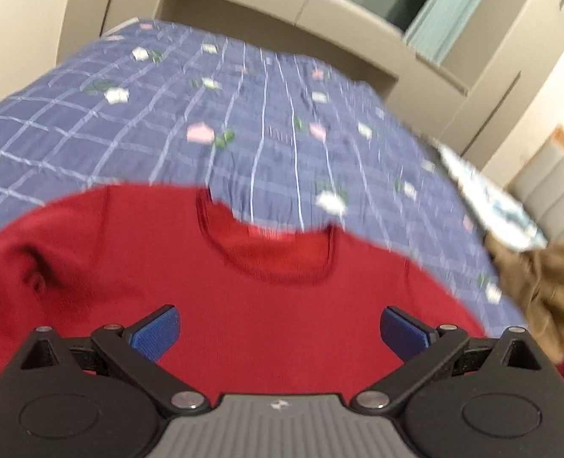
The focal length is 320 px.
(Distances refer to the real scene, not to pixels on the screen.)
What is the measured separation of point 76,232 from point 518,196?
1960mm

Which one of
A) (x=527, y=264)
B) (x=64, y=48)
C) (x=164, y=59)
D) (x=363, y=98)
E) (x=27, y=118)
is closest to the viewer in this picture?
(x=27, y=118)

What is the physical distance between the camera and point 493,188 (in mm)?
1123

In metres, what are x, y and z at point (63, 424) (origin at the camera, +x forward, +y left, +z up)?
(0.041, 0.043, -0.038)

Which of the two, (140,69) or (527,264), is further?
(527,264)

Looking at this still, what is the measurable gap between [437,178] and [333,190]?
429mm

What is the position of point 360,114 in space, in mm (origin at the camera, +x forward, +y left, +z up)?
(883, -236, 344)

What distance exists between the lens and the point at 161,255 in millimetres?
262

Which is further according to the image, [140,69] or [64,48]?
[64,48]

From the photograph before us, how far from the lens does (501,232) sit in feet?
2.907

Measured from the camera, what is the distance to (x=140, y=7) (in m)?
1.165

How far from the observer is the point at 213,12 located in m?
1.346

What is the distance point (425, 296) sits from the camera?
0.364 m

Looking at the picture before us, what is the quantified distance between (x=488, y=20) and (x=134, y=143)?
7.679ft

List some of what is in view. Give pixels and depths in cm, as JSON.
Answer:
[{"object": "blue checked bedspread", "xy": [201, 116], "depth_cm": 49.2}, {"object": "dark red long-sleeved sweater", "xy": [235, 290], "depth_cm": 27.5}]

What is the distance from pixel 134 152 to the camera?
35.4cm

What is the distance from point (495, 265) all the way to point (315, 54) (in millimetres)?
1464

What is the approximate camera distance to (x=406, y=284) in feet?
1.229
